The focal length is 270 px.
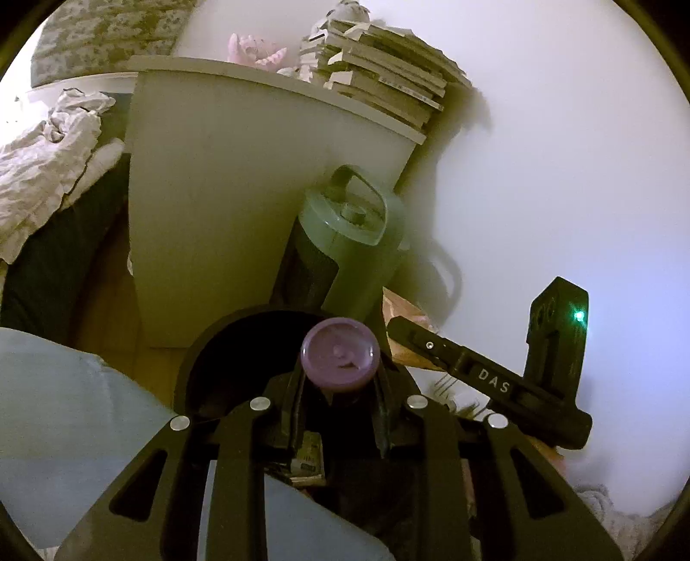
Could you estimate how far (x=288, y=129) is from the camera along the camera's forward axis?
0.40 m

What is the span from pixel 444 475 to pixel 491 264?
439 millimetres

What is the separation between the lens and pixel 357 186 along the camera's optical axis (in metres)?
0.47

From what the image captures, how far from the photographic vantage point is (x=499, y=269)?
393mm

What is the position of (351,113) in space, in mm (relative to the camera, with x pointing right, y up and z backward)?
(23, 323, -413)

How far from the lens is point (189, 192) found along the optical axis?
1.343ft

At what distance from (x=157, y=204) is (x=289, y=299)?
0.32 m

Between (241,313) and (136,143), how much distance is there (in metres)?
0.36

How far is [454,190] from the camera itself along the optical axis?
47.0 cm

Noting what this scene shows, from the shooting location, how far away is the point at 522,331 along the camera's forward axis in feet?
1.15

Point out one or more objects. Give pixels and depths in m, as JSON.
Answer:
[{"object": "white cabinet", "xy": [241, 181], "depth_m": 0.436}, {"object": "open black trash bin", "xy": [202, 354], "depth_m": 0.227}, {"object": "handle", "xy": [389, 209], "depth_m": 0.357}, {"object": "purple cap", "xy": [338, 351], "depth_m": 0.097}]

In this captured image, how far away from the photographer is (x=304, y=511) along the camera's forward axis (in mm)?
113

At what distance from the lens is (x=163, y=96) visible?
26.7cm

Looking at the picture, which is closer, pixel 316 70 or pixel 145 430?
pixel 145 430

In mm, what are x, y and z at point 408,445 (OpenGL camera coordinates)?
(21, -46, -67)

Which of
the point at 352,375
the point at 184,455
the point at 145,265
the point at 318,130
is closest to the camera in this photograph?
the point at 184,455

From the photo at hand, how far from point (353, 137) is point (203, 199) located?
30.7 cm

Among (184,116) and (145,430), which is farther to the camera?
(184,116)
